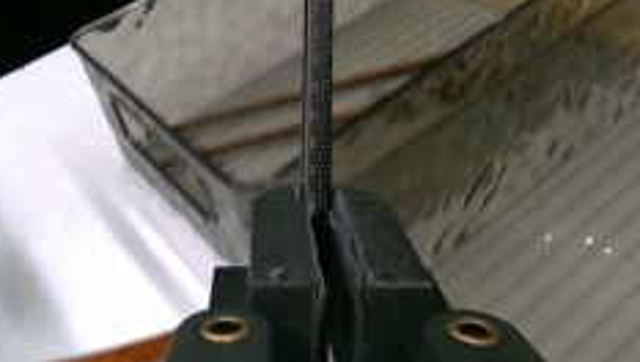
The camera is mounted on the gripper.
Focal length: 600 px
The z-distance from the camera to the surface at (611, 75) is 27.5 centimeters.
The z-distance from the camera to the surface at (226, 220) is 22.5 centimeters.
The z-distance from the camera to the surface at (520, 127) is 24.4 centimeters.
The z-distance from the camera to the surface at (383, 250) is 7.9 centimeters.
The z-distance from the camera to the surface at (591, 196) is 27.0 centimeters.
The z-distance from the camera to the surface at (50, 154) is 34.5 centimeters.
